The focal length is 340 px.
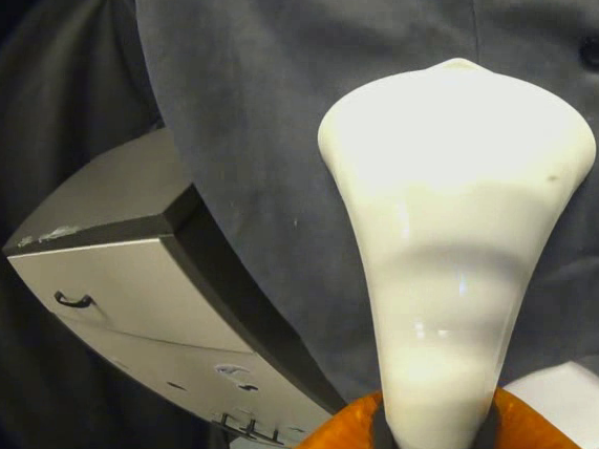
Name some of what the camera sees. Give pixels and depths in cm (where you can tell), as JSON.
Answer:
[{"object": "pale grey cabinet", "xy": [110, 279]}, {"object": "shirt", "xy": [343, 70], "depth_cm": 13.2}, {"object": "garment steamer", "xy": [452, 207], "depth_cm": 9.3}]

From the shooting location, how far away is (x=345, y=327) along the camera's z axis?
0.202 m

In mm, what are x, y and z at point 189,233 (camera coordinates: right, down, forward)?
(-75, 5, 223)

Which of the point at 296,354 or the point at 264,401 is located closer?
the point at 296,354

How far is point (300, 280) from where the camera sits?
189mm

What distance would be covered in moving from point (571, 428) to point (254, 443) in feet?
4.381

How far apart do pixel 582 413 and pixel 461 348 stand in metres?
0.249

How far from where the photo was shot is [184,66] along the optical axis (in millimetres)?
144

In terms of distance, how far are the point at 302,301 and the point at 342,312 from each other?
0.081 feet

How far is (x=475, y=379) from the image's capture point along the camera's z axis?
0.086m

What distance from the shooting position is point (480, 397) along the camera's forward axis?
8.6 cm

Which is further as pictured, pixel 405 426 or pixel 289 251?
pixel 289 251

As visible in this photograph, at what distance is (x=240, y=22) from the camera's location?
0.440 feet

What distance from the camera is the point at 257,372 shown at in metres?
0.341

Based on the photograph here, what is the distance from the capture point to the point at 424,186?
9.8 cm

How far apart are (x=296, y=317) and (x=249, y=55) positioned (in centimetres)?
16.4

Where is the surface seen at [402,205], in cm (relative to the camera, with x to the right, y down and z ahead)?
(3.1, -0.7, 10.1)

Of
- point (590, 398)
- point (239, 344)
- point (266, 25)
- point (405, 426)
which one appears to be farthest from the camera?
point (239, 344)
